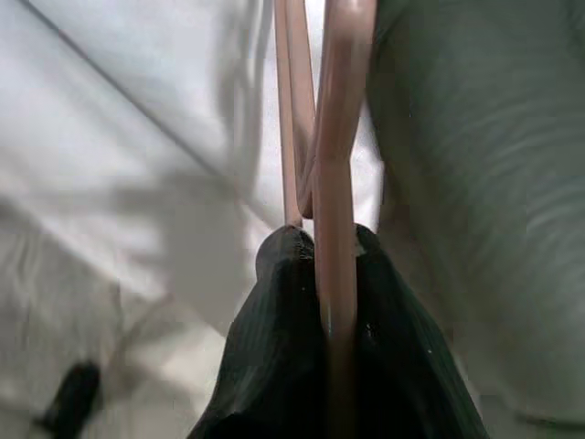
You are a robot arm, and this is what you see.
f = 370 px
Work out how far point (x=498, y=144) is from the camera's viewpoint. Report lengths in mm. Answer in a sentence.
The z-distance from the camera to point (x=498, y=144) is 397 mm.
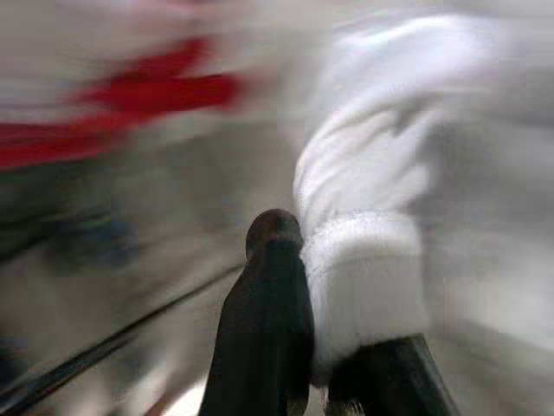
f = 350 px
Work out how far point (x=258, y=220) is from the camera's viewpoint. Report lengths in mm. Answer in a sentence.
The z-distance from the camera to point (x=258, y=220) is 93 mm.
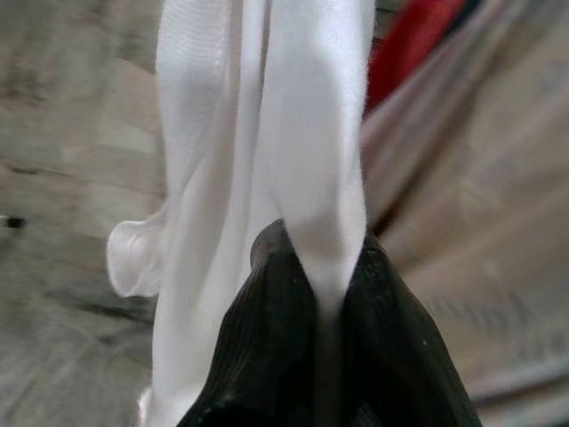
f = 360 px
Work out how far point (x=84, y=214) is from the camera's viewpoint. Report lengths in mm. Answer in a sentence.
The z-distance from the camera to point (x=84, y=214) is 837 mm.
